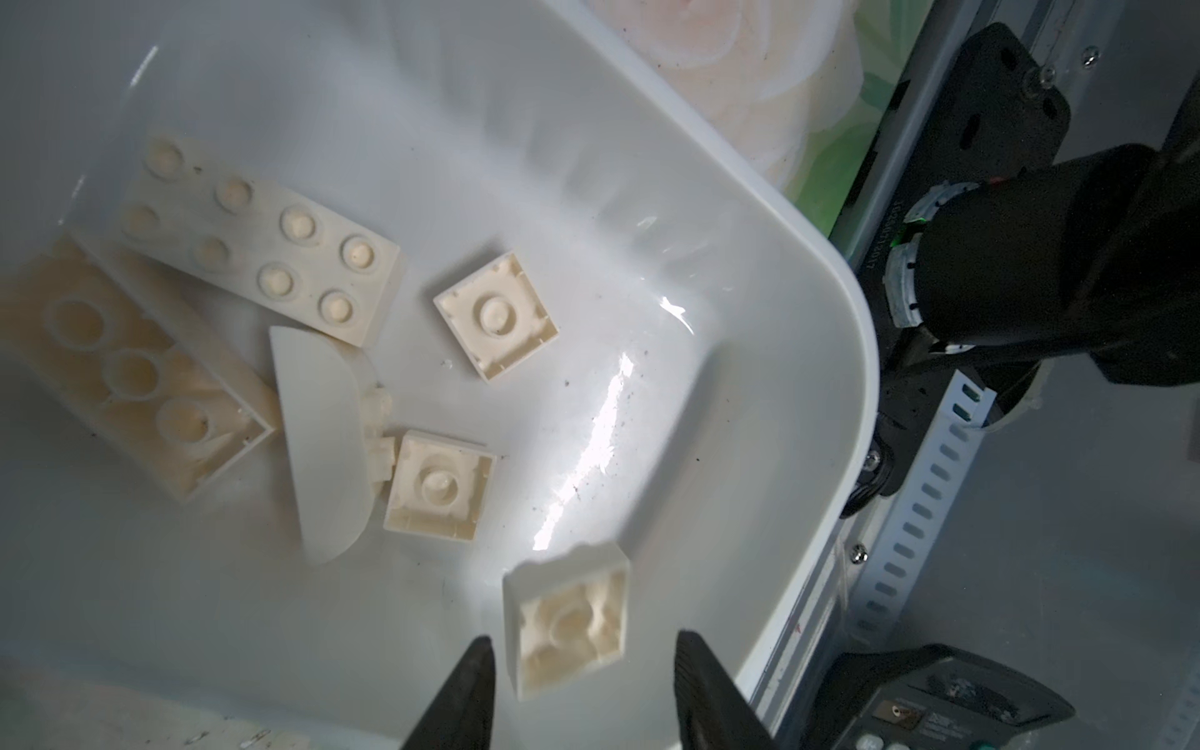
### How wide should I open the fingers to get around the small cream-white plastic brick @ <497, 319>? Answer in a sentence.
The small cream-white plastic brick @ <497, 319> measures 30 mm across.

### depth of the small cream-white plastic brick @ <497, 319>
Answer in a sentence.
From the viewpoint of this photo, the small cream-white plastic brick @ <497, 319> is 143 mm away.

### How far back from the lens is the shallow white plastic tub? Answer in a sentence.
The camera sees the shallow white plastic tub at a depth of 137 mm.

